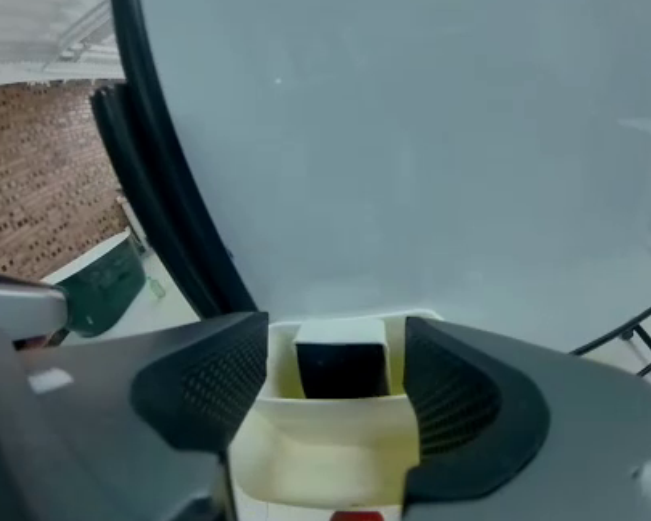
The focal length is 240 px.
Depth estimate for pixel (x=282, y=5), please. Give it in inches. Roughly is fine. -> Around 2 in
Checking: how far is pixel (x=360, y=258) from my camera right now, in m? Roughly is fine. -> Around 0.12 m
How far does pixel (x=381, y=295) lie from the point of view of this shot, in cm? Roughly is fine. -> Around 14 cm
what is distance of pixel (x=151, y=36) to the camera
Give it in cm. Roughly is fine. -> Around 6 cm
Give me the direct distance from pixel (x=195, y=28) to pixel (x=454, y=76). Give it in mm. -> Around 105 mm
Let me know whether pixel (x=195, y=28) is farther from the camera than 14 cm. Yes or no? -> No
